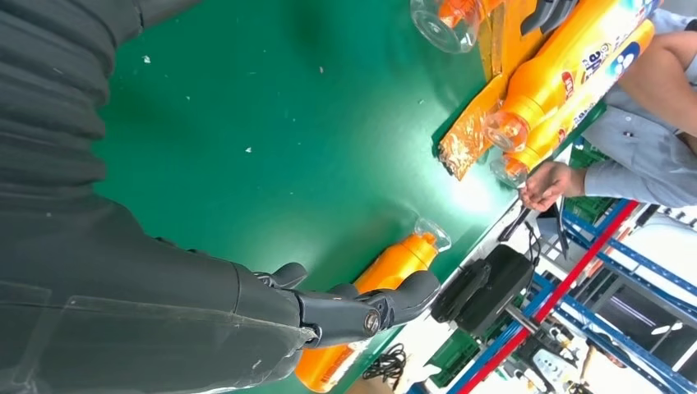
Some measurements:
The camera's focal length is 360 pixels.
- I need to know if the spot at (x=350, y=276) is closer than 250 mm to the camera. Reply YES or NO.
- NO
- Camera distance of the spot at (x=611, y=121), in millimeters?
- 707 mm
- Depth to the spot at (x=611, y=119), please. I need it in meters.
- 0.705 m
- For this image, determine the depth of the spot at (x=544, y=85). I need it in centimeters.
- 41.7 cm
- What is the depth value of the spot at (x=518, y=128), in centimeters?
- 42.3 cm
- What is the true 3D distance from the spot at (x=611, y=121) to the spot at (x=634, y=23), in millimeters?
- 336 mm
